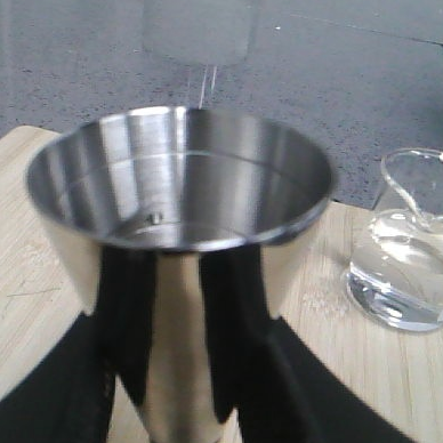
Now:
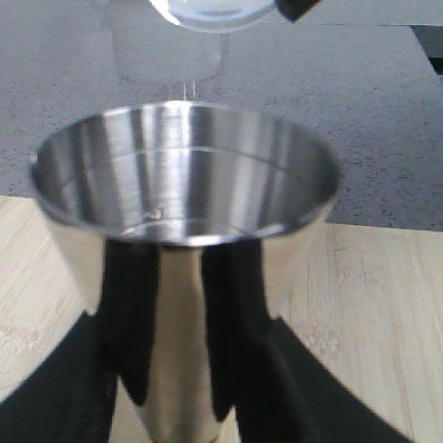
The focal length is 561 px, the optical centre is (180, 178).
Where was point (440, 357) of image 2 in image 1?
[441, 337]
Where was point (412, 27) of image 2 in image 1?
out of view
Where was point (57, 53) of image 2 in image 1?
[94, 9]
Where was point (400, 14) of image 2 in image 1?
[433, 32]
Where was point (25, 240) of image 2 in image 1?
hidden
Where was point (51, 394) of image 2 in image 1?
on the gripper
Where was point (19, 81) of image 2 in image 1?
[56, 29]
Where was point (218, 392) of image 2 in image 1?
on the gripper
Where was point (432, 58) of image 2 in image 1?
out of view
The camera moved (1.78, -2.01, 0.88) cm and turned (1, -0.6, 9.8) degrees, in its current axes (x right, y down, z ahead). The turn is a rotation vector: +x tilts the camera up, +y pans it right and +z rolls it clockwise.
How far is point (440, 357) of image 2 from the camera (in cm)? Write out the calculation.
In image 1: (441, 337)
Lens distortion: small
Corrected for the turn = (441, 337) rotated by (-1, 0.6, -9.8) degrees = (474, 301)
Parallax in y = 301 - 357 = -56 px
Pixels from centre = 301 - 178 = 123 px
Depth = (focal length · move down - pixels from centre · move ahead) / parallax = (561 · (-2.01) - 123 · 0.88) / (-56) = (-1127.61 - 108.24) / (-56) = -1235.85 / (-56) = 22.1 cm
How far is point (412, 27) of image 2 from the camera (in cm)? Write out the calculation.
In image 1: out of view, so can't triangulate
Depth ≈ 68.0 cm
